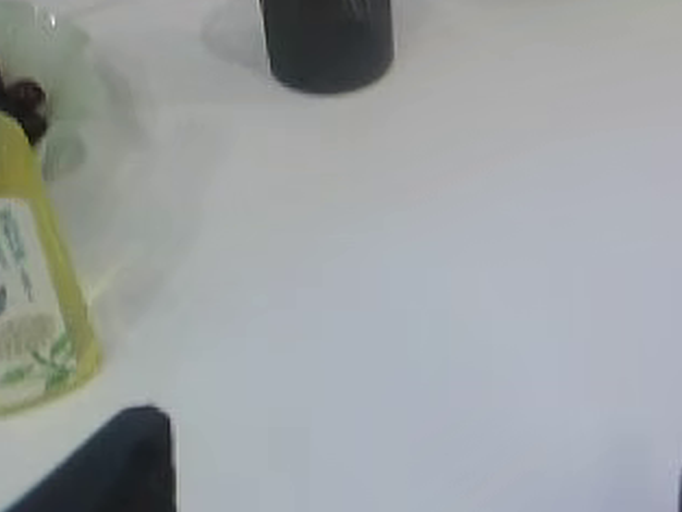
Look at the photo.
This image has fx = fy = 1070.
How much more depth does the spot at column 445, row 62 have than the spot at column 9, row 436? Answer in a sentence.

The spot at column 445, row 62 is farther from the camera than the spot at column 9, row 436 by 0.181 m.

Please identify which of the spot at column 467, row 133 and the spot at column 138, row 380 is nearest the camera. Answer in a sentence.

The spot at column 467, row 133 and the spot at column 138, row 380 differ in depth, and the closer of them is the spot at column 138, row 380.

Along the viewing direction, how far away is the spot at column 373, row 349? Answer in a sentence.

The z-distance from the camera to the spot at column 373, row 349 is 0.514 m.

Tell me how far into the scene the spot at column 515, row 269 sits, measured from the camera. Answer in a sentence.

The z-distance from the camera to the spot at column 515, row 269 is 0.545 m.

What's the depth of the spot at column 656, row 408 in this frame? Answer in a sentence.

Along the camera's viewing axis, the spot at column 656, row 408 is 0.480 m out.

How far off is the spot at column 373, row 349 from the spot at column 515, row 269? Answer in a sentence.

A string stretched from the spot at column 515, row 269 to the spot at column 373, row 349 would measure 0.088 m.

